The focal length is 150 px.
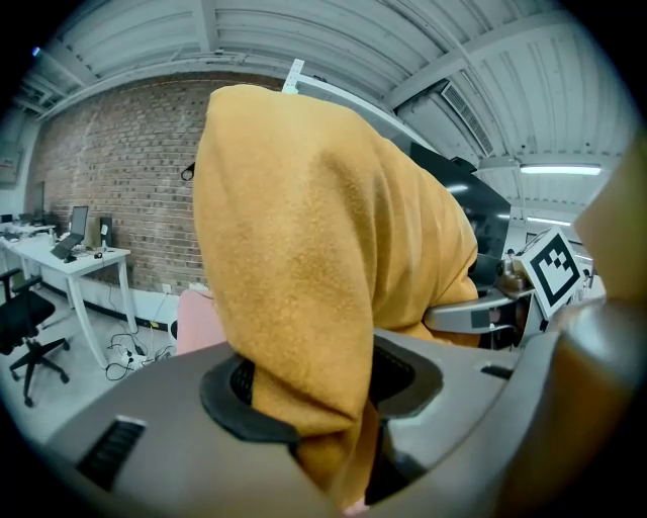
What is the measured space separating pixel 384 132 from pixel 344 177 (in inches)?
46.35

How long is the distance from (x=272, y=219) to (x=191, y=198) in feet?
4.665

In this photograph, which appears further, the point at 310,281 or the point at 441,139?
the point at 441,139

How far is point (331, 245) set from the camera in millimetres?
70

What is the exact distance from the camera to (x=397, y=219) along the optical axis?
108 millimetres

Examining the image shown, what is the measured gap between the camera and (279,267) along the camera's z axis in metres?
0.064

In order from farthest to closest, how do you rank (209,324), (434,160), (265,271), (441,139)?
(441,139), (434,160), (209,324), (265,271)

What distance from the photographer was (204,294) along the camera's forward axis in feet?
1.220

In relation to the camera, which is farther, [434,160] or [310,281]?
[434,160]

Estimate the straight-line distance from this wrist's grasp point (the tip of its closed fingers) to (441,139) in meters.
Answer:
2.543

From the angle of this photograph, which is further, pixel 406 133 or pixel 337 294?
pixel 406 133

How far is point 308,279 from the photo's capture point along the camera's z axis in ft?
0.219

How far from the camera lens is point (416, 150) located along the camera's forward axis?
0.686 m

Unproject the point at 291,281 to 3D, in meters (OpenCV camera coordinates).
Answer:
(-0.013, 0.011, 0.065)

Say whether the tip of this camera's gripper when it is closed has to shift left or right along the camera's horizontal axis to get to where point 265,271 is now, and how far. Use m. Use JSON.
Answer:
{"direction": "left", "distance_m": 0.033}

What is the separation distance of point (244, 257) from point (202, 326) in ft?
1.342

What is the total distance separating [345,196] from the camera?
8.0 centimetres

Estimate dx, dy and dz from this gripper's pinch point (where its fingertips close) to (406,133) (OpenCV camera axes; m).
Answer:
(0.543, -0.863, 0.647)

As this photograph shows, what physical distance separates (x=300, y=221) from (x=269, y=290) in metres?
0.033

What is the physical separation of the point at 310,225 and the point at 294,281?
0.085 feet

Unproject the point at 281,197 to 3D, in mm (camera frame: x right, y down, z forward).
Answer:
(-18, -26, 64)

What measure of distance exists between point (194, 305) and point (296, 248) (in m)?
0.440

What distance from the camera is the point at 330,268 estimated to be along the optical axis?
0.068 meters

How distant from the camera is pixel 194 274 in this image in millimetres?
1068

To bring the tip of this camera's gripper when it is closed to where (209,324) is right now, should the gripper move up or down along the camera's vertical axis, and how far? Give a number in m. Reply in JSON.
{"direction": "down", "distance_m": 0.127}

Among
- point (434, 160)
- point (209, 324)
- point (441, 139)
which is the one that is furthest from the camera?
point (441, 139)

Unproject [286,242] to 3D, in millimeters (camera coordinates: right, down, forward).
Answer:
(-15, -6, 64)
